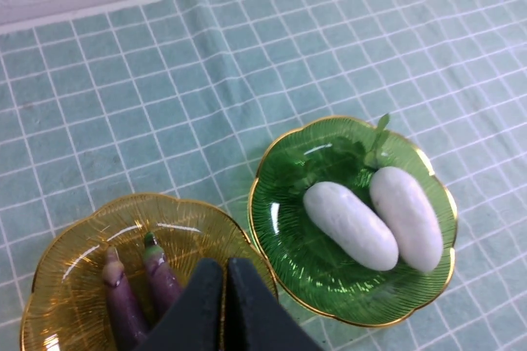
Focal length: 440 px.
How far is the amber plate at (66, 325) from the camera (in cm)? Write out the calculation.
True size ≈ 12.9 cm
Edge pixels: (111, 202), (150, 321)
Size in the image = sqrt((150 - 111)^2 + (321 - 202)^2) = 125 px
Depth = focal length * true size / size in the image = 440 * 12.9 / 125 = 45.4 cm
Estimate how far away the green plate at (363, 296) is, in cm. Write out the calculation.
True size ≈ 23.9 cm
Edge pixels: (296, 129), (412, 312)
Size in the image = sqrt((412 - 296)^2 + (312 - 129)^2) = 217 px
Depth = focal length * true size / size in the image = 440 * 23.9 / 217 = 48.5 cm
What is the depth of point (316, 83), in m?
0.611
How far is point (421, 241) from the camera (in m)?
0.496
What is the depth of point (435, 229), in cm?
49.6
